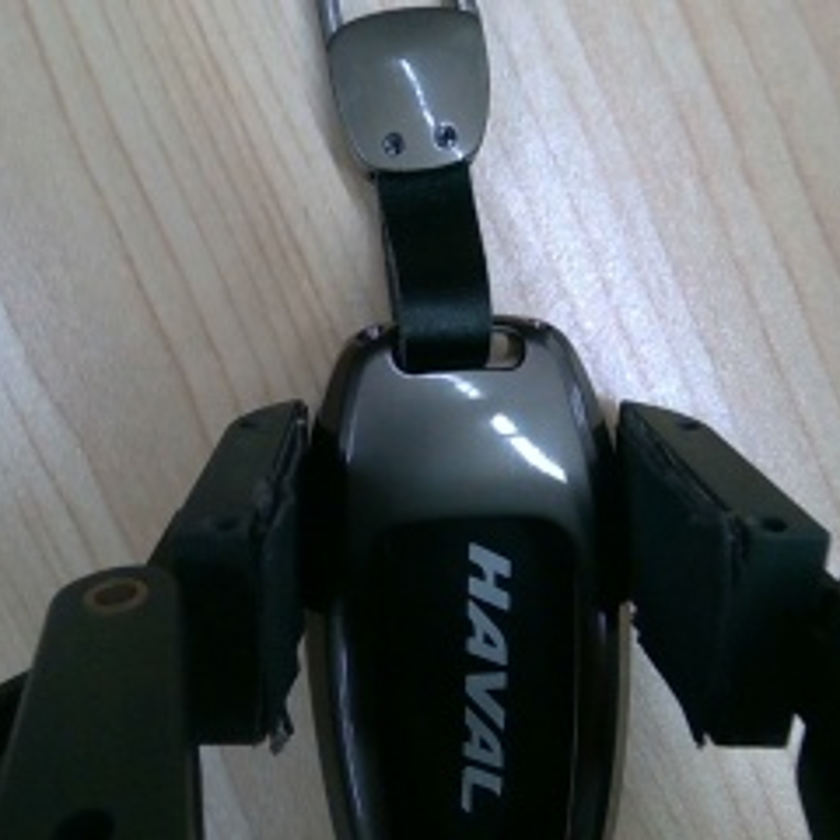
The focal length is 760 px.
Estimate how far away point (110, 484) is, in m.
0.109
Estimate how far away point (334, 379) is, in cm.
8.1
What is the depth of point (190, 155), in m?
0.106
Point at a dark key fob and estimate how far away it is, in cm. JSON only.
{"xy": [463, 586], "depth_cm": 8.2}
